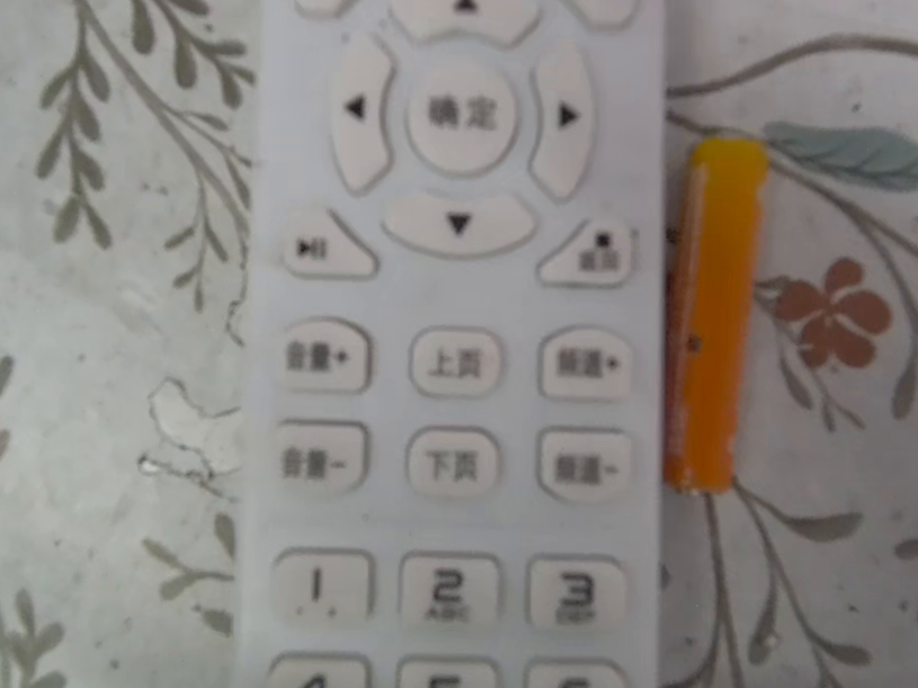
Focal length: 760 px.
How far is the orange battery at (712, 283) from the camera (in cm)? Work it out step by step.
Physical span ≈ 4.3 cm
Opposite edges: (689, 491), (729, 138)
Span in pixels = √((729 - 689)² + (491 - 138)²) = 355 px
Distance from the camera = focal length · physical span / span in pixels = 760 · 4.3 / 355 = 9.2 cm
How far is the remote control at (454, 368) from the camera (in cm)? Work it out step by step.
Physical span ≈ 4.7 cm
Opposite edges: (248, 365), (664, 373)
Span in pixels = √((664 - 248)² + (373 - 365)²) = 416 px
Distance from the camera = focal length · physical span / span in pixels = 760 · 4.7 / 416 = 8.6 cm
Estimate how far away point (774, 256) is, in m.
0.108
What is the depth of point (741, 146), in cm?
9.9
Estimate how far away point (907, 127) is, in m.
0.108
